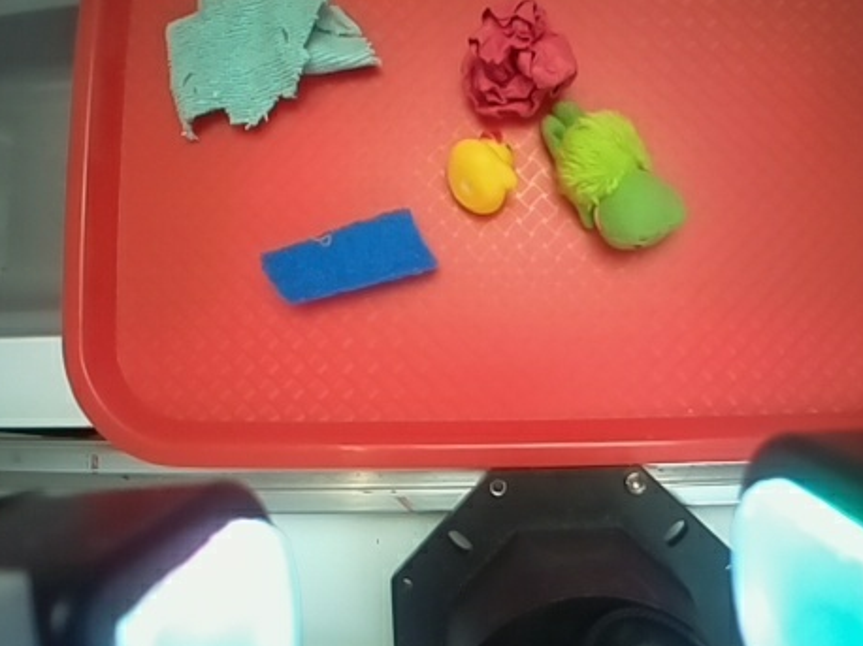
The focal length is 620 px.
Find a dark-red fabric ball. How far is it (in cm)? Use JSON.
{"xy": [517, 59], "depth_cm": 26.3}
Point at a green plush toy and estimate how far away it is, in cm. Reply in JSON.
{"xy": [611, 181], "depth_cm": 25.9}
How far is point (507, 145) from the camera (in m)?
0.271
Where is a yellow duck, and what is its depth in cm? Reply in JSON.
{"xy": [481, 176], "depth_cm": 26.7}
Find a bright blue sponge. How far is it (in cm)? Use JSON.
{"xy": [347, 257], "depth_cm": 26.8}
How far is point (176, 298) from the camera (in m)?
0.282
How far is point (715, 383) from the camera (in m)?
0.285
